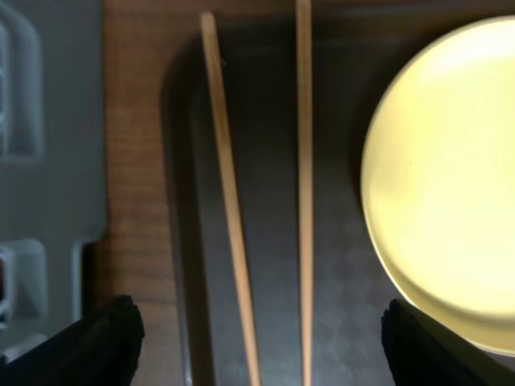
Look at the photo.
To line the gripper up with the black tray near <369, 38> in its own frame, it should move 6.7 cm to the right and 6.4 cm up.
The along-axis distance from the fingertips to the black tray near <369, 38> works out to 16.2 cm.
